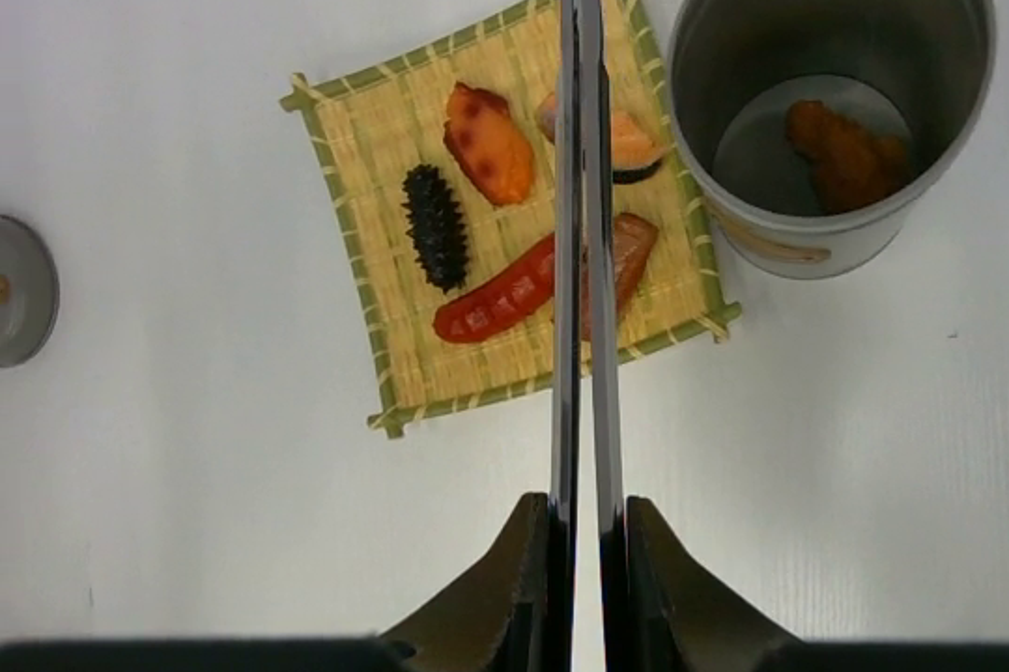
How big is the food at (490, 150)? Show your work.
True size ≈ 7.6 cm
Edge pixels: (455, 86), (519, 202)
Size in the image = √((519 − 455)² + (202 − 86)²) = 132 px
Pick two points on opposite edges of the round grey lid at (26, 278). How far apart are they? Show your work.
True size ≈ 9.5 cm
Edge pixels: (26, 226), (26, 361)
Size in the image = 361 − 226 = 135 px
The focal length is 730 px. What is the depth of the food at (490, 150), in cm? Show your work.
Distance from the camera = focal length × true size ÷ size in the image = 730 × 7.6 ÷ 132 = 42.0 cm
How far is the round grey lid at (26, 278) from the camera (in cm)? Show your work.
Distance from the camera = focal length × true size ÷ size in the image = 730 × 9.5 ÷ 135 = 51.4 cm
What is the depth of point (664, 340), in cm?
38.9
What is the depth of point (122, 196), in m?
0.494
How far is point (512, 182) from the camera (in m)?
0.402
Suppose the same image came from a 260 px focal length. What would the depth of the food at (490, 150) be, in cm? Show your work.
Distance from the camera = focal length × true size ÷ size in the image = 260 × 7.6 ÷ 132 = 15.0 cm
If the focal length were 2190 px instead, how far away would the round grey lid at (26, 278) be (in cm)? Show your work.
Distance from the camera = focal length × true size ÷ size in the image = 2190 × 9.5 ÷ 135 = 154.1 cm
